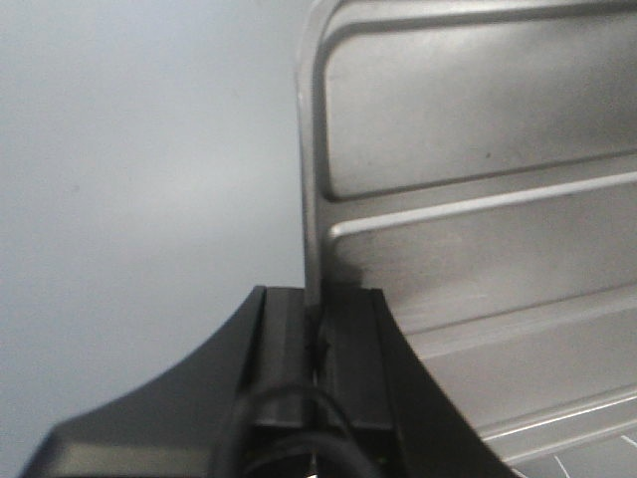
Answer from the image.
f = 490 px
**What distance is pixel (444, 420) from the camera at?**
0.071 m

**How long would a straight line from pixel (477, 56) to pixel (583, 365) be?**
0.121 m

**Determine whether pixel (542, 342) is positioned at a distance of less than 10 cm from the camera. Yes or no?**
no

